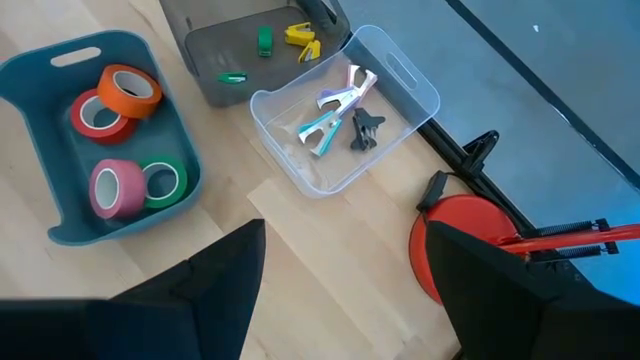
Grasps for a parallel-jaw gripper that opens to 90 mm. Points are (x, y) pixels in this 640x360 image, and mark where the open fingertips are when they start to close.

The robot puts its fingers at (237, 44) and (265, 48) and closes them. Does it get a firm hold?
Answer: No

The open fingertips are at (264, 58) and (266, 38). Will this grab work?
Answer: No

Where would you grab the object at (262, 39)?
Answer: [[251, 39], [279, 43]]

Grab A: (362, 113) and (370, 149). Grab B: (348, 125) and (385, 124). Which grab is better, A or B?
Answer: B

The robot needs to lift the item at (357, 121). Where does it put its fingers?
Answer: [[348, 124], [384, 130]]

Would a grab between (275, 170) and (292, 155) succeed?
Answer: Yes

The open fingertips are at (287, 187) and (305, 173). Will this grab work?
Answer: Yes

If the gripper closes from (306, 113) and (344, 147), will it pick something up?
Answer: Yes

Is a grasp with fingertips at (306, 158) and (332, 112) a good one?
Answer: No

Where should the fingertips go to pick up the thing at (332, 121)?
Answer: [[294, 123], [339, 145]]

